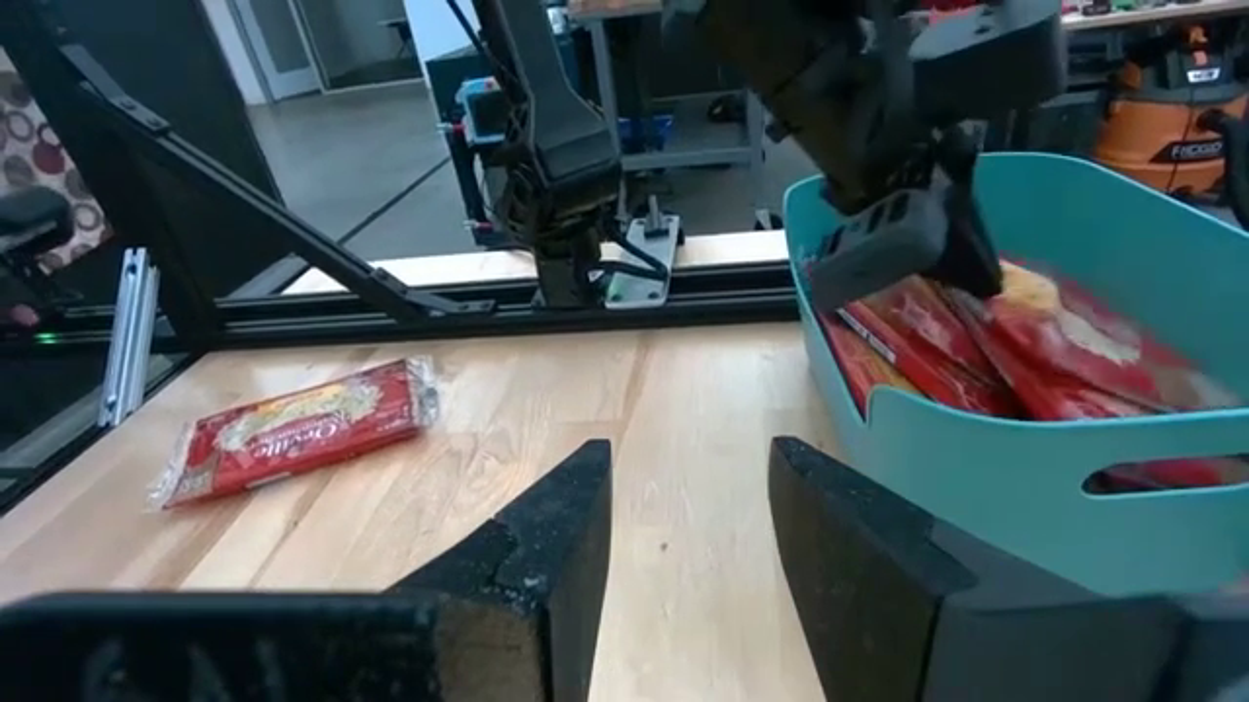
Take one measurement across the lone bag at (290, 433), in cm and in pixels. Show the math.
Real size ≈ 19.2 cm
Endpoints: (162, 471), (435, 391)
Apparent size = √((435 - 162)² + (471 - 391)²) = 284 px
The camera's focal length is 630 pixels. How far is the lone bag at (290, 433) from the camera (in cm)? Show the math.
Depth = focal length × real size / apparent size = 630 × 19.2 / 284 = 42.6 cm
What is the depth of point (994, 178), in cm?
40.9
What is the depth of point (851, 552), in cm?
7.4
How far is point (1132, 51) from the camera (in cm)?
231.4
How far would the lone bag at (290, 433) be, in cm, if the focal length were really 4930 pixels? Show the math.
Depth = focal length × real size / apparent size = 4930 × 19.2 / 284 = 333.3 cm
